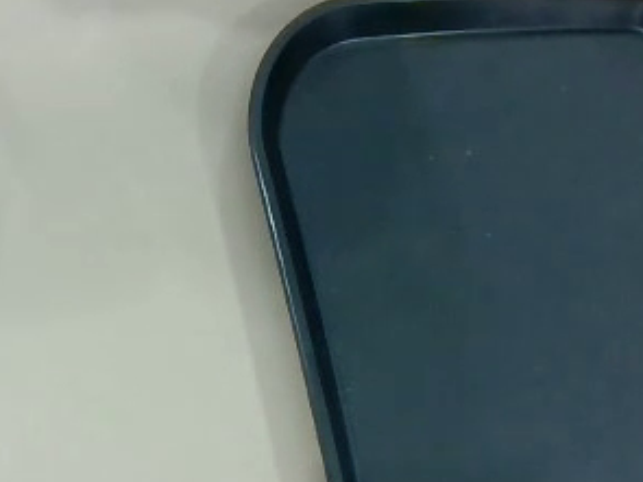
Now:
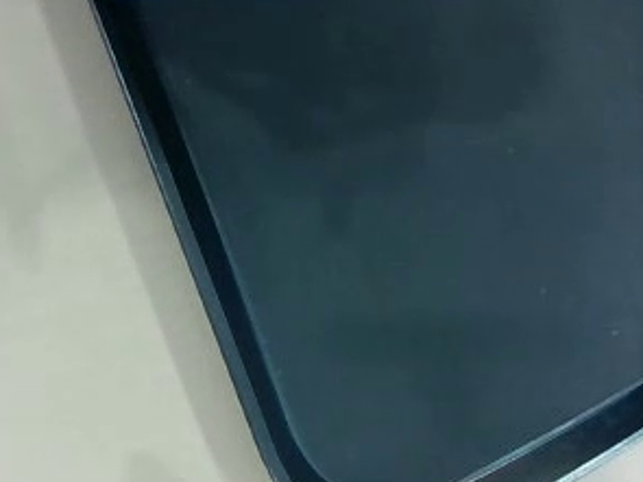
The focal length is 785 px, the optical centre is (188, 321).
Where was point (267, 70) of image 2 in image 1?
[431, 454]
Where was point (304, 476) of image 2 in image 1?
out of view
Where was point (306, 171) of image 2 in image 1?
out of view
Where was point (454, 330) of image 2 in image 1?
out of view
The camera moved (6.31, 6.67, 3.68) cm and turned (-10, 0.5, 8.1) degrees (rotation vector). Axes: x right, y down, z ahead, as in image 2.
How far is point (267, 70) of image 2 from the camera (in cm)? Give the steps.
Match in image 1: (431, 454)
Lens distortion: too large to triangulate
Depth: about 23.9 cm
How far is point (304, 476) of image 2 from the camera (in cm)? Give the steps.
Match in image 1: out of view, so can't triangulate
Depth: about 24.0 cm
